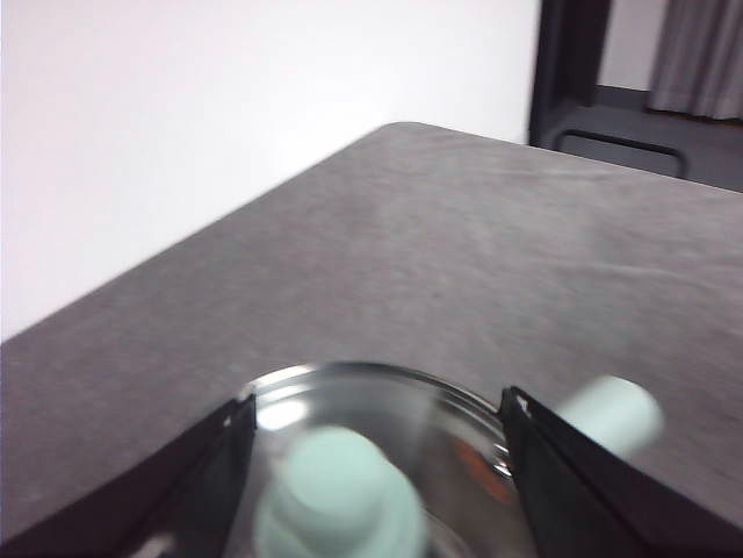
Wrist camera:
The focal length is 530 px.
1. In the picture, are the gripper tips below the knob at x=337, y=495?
No
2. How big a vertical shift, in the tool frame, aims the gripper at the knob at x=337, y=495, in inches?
down 1.4
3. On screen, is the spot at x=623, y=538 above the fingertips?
No
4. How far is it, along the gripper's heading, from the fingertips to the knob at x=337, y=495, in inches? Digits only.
0.4
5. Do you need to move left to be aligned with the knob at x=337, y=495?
Yes
